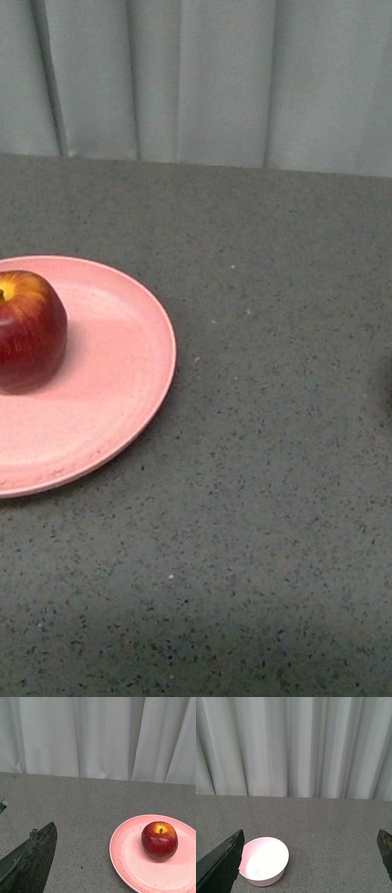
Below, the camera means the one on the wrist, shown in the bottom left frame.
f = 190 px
How far do the arm's fingertips sit from the plate located at (x=186, y=875)? Answer in m.
Answer:
approximately 0.345 m
Right or left: which way to slide the gripper toward the apple located at (x=160, y=841)?
Answer:
right
Tell me the distance from the viewpoint to the apple located at (x=160, y=841). Answer in m.
Answer:
approximately 0.372 m
